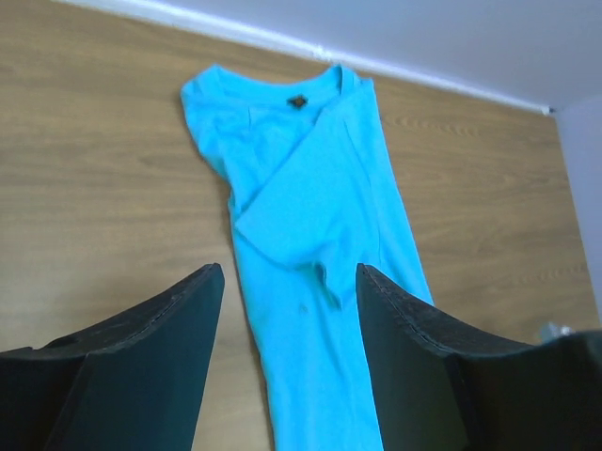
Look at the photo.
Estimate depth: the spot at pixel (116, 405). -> 6.5 cm.
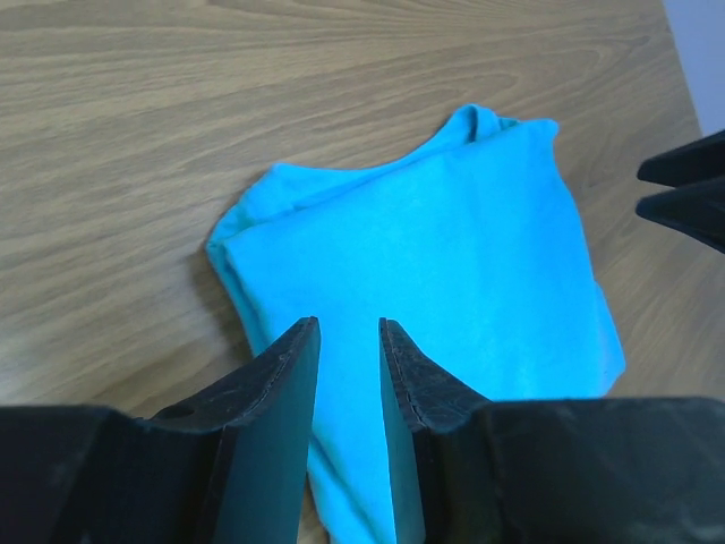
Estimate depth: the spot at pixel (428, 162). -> 26.4 cm.
